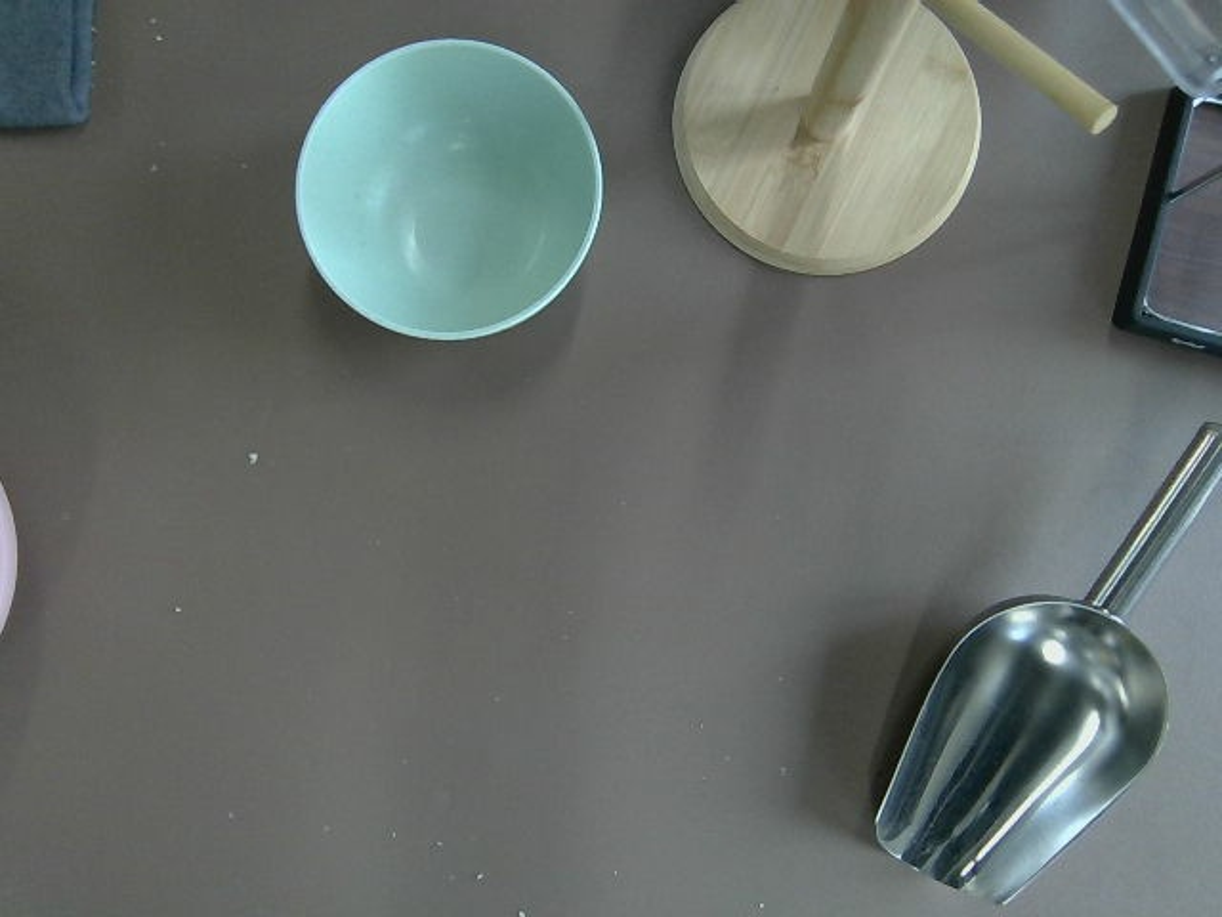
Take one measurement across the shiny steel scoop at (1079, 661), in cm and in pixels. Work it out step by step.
Physical span ≈ 8.6 cm
Opposite edges: (1012, 600), (1162, 736)
Span in pixels = √((1162 − 1012)² + (736 − 600)²) = 202 px
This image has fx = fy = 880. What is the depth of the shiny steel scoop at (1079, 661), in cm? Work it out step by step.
Distance = focal length × physical span ÷ span in pixels = 880 × 8.6 ÷ 202 = 37.5 cm
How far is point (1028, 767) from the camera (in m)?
0.398
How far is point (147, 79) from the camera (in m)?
0.449
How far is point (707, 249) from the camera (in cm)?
43.8
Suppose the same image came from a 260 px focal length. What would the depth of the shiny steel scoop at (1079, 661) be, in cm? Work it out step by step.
Distance = focal length × physical span ÷ span in pixels = 260 × 8.6 ÷ 202 = 11.1 cm
